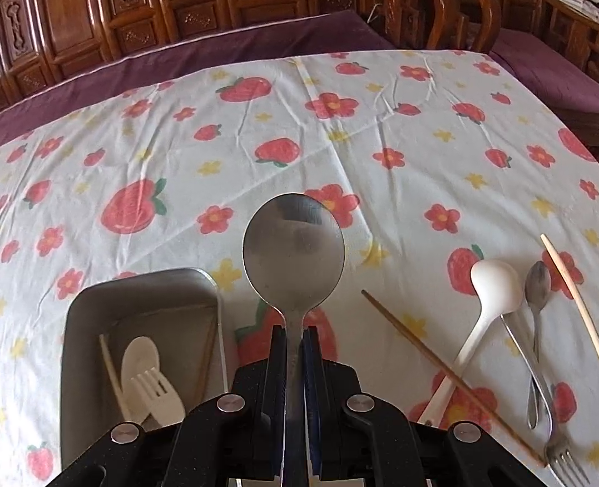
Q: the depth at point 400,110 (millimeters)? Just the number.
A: 413
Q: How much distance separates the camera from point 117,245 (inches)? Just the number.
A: 12.2
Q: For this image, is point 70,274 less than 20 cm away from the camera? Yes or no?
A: No
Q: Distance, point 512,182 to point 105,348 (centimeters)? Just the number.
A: 43.4
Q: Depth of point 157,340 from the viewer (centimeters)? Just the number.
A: 24.7
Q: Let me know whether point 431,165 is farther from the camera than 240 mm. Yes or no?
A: Yes
